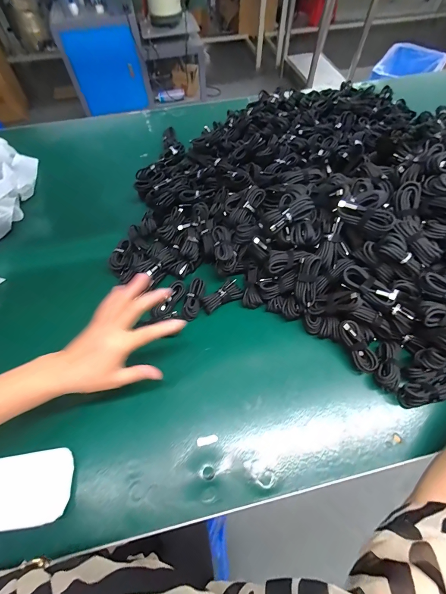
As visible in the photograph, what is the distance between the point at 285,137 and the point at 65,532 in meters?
0.784

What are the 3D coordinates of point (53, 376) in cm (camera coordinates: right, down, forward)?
(-19.5, 9.2, 31.4)

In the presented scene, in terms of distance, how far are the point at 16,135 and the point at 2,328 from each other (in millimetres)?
515

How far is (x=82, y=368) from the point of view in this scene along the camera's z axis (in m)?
0.325

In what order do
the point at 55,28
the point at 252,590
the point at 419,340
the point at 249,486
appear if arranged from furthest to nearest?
the point at 55,28, the point at 419,340, the point at 249,486, the point at 252,590

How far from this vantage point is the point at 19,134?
2.363 feet

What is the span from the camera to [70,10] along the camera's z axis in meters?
1.550

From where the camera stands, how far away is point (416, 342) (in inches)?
16.49

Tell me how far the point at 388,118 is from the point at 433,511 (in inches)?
33.00

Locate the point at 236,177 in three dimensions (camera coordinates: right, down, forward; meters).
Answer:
(0.027, -0.249, 0.568)

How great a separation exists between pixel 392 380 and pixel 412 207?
0.269m

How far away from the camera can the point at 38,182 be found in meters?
0.673

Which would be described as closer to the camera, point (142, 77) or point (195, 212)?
point (195, 212)

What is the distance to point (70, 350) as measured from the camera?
342 millimetres

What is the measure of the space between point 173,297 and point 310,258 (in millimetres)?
243

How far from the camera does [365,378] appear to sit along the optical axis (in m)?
0.436

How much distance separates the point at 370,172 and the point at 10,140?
82.6 centimetres

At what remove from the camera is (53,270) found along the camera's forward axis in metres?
0.571

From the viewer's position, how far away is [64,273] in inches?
22.89

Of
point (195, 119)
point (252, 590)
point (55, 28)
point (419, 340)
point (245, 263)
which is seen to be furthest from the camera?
point (55, 28)

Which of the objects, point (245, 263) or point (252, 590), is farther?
point (245, 263)

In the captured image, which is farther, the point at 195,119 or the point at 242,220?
the point at 195,119

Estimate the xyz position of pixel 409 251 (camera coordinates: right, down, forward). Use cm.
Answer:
(27.1, -6.7, 39.6)
